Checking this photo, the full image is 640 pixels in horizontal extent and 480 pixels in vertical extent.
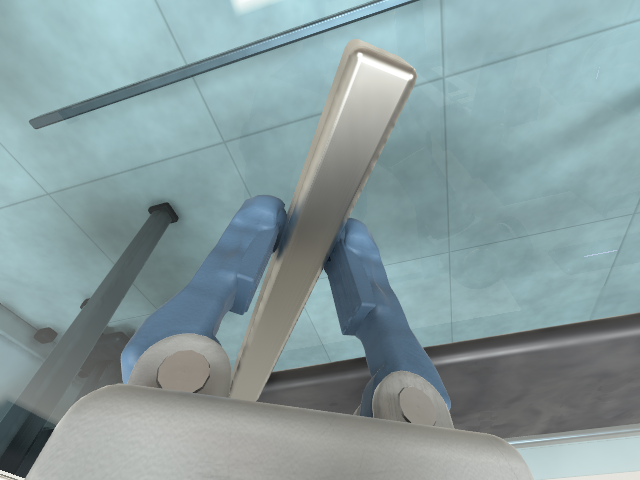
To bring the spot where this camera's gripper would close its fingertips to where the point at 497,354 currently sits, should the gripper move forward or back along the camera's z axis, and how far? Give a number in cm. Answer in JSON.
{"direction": "forward", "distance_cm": 4.4}

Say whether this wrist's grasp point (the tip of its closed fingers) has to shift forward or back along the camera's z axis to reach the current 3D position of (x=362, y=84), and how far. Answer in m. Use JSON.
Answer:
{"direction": "back", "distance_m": 0.047}

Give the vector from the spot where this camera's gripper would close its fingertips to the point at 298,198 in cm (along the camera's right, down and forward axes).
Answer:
(-0.1, -0.9, -2.5)

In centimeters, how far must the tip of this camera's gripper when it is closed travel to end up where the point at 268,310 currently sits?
3.6

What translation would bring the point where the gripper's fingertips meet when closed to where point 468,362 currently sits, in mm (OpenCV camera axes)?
(86, 69, 47)

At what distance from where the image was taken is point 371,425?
0.049 metres

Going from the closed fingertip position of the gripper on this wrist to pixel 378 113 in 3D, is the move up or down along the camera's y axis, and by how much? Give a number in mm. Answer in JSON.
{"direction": "up", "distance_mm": 29}

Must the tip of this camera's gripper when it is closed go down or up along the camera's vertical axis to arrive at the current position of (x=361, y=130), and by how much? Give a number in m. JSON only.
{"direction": "up", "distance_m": 0.025}

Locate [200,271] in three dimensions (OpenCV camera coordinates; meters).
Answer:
(-0.031, 0.008, 0.082)

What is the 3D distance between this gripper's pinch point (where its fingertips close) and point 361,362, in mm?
99

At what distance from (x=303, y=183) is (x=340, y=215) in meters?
0.015

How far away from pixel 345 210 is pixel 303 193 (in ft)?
0.046

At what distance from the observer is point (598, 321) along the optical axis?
16.3 cm

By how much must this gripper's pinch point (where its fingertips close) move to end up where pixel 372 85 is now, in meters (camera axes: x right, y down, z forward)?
(0.019, -0.034, -0.047)

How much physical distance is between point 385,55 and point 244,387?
163mm

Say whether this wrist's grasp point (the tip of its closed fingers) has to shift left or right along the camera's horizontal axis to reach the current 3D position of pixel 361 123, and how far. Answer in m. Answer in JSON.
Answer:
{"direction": "right", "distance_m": 0.017}

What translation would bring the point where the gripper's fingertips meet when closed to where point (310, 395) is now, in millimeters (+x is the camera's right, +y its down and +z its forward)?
(0, 97, 68)

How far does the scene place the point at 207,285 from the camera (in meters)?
0.079

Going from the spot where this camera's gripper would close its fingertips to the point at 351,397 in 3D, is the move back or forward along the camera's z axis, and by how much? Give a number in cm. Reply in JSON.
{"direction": "forward", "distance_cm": 7.0}

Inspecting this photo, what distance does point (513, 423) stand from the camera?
0.720 feet
